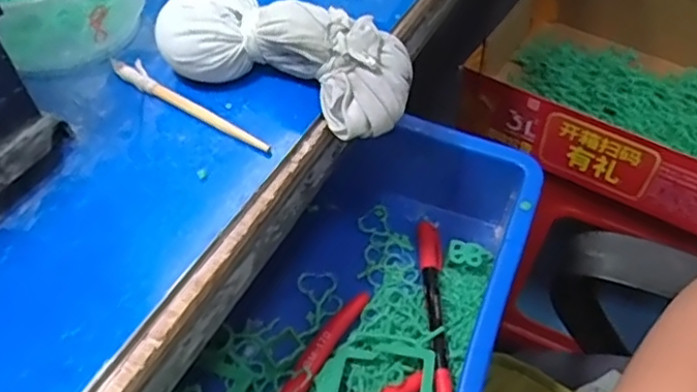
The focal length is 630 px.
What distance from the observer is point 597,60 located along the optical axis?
747mm

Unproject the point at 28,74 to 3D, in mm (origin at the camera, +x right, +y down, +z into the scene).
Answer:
(-174, -66, 359)

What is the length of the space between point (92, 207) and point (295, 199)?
0.10 metres

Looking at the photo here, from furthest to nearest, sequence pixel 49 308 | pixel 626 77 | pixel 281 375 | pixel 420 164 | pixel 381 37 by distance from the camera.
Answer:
pixel 626 77
pixel 420 164
pixel 281 375
pixel 381 37
pixel 49 308

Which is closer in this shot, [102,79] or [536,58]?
[102,79]

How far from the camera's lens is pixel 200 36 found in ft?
1.10

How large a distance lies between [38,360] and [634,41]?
778mm

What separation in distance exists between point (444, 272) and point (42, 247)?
25.3 centimetres

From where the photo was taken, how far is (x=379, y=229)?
18.08 inches

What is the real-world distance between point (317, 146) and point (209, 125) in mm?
58

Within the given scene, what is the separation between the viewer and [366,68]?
0.33 m

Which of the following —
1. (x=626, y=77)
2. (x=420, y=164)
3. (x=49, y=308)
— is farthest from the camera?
(x=626, y=77)

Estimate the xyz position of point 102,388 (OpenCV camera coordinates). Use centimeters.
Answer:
(-9.6, 7.6, 25.4)

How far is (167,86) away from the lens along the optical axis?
356 mm

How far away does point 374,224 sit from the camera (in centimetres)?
46.1

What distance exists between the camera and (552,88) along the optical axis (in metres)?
0.71

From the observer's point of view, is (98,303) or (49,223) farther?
(49,223)

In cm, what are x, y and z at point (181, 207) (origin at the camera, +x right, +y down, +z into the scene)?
(-7.8, 0.5, 30.5)

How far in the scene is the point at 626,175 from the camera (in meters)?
0.62

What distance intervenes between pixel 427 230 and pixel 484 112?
27.5 cm

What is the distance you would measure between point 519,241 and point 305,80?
0.517 feet

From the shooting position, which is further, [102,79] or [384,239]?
[384,239]

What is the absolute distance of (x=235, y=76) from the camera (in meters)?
0.36
